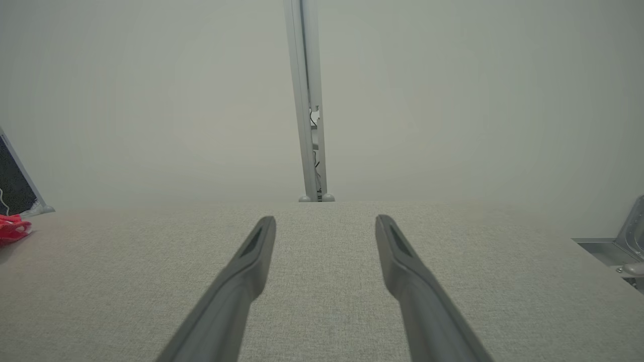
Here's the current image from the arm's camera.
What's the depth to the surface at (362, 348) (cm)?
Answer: 20
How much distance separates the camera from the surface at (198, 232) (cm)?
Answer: 38
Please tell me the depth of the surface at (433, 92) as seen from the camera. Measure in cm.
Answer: 62
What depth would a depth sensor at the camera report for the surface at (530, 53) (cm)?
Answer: 56
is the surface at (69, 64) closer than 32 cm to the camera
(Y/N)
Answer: N
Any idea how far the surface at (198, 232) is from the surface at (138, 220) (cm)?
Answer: 15
